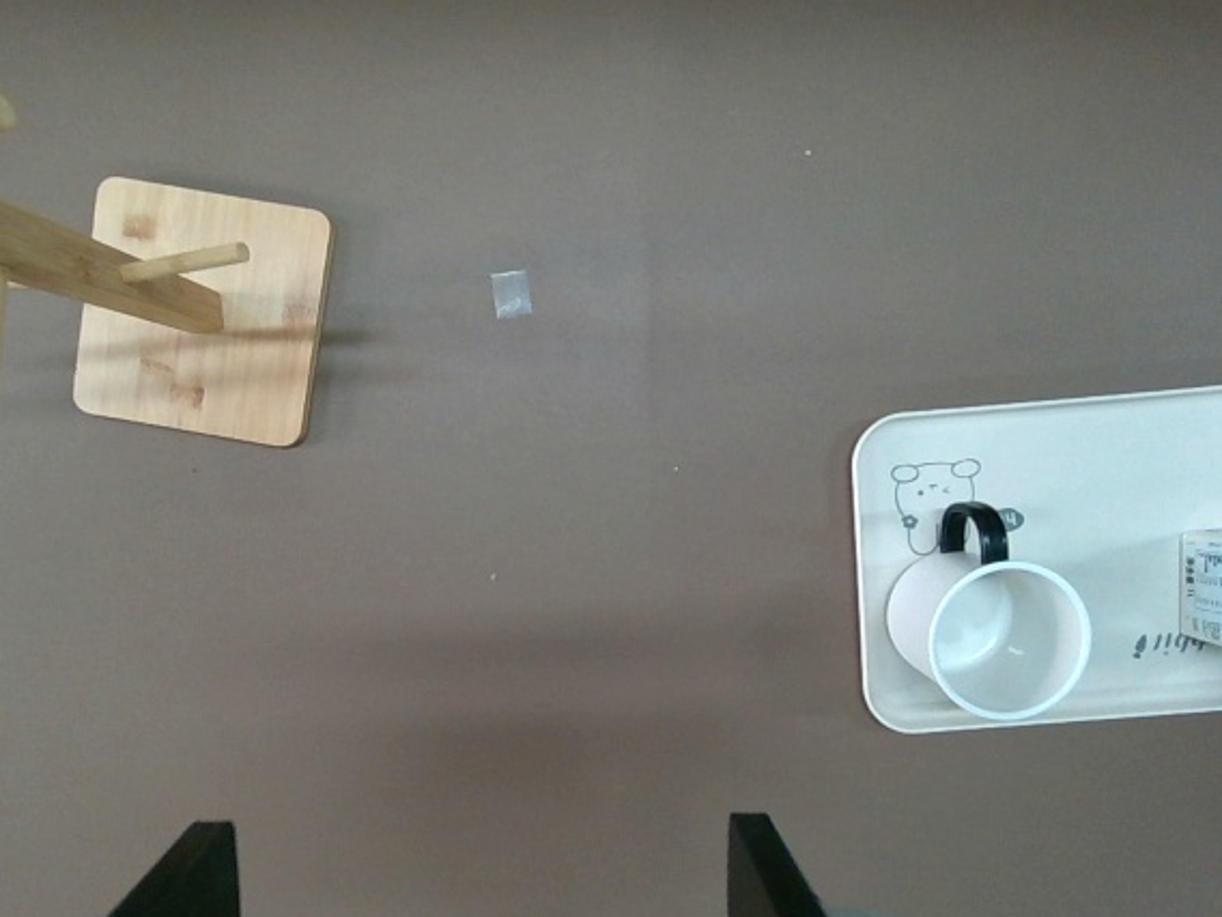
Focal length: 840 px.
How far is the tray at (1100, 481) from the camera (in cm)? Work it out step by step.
Physical size ≈ 21.5 cm
Edges: (857, 575), (1177, 552)
Size in the image = √((1177 - 857)² + (575 - 552)²) = 321 px
Distance from the camera = focal length · physical size / size in the image = 840 · 21.5 / 321 = 56.3 cm
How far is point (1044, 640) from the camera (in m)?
0.531
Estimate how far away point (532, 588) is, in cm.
58.0
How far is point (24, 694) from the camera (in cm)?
60.1
